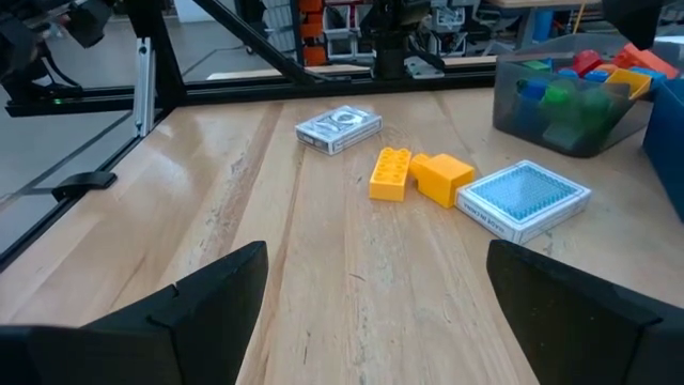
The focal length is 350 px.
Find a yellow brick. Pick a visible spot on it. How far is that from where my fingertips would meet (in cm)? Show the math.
Where the fingertips would meet: at (377, 254), depth ≈ 10.9 cm
Yellow brick: at (388, 178), depth ≈ 32.2 cm
Forward = object depth - fingertip depth = 32.2 - 10.9 = 21.3 cm
Right of the fingertips ≈ 3.1 cm
Down from the fingertips ≈ -3.4 cm
Total distance = √(forward² + right² + down²) = √(21.3² + 3.1² + (-3.4)²) = 21.8 cm
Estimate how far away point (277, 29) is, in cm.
251.2
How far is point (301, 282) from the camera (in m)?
0.25
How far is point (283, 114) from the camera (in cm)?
51.3
